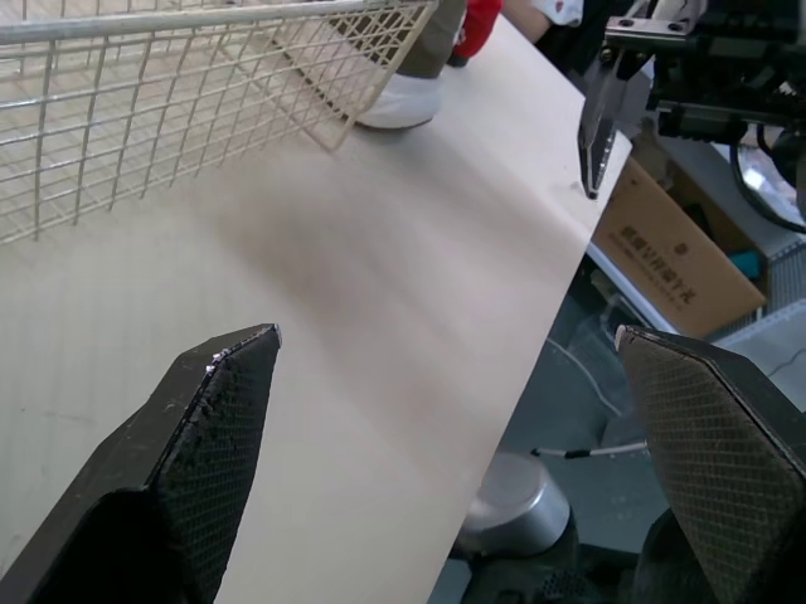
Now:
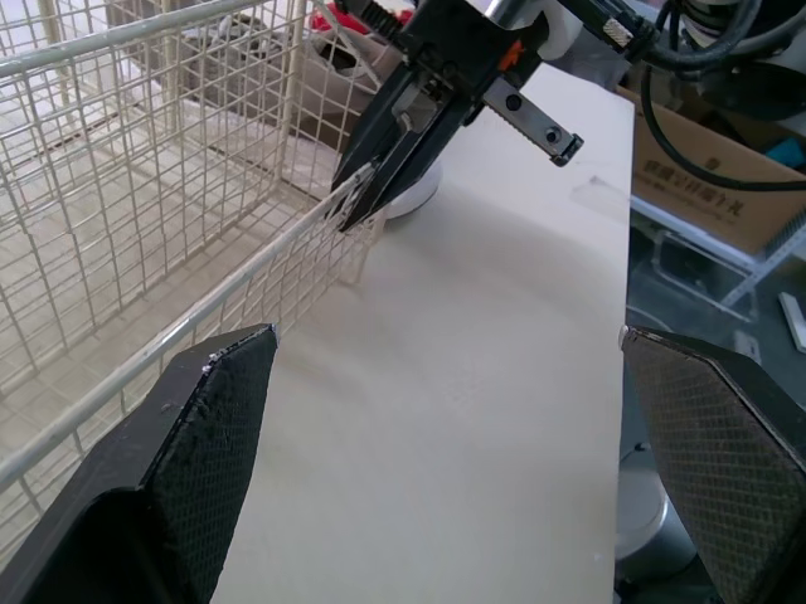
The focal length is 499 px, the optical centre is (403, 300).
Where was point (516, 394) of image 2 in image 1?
[438, 319]
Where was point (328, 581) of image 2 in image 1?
hidden
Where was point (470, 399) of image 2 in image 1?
[393, 304]
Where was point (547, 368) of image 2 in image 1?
[474, 310]
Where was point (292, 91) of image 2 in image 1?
out of view
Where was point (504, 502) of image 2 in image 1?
[392, 399]
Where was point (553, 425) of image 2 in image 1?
[462, 358]
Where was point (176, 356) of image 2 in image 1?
on the gripper
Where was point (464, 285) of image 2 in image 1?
[423, 213]
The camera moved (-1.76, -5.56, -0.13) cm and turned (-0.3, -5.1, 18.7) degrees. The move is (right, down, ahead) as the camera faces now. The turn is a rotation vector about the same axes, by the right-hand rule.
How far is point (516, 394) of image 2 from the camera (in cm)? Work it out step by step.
In image 1: (438, 319)
Lens distortion: small
With the camera's turn undone = (438, 319) rotated by (0.3, 5.1, -18.7) degrees = (486, 297)
Disparity in y = 297 − 394 = -97 px
Pixels from centre = 297 − 300 = -3 px
Depth = (focal length × move down − pixels from centre × move ahead) / disparity = (499 × (-5.56) − (-3) × (-0.13)) / (-97) = (-2774.44 − 0.39) / (-97) = -2774.83 / (-97) = 28.6 cm
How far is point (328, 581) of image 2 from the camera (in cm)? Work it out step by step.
In image 1: hidden, so can't triangulate
Estimated depth ≈ 19.3 cm
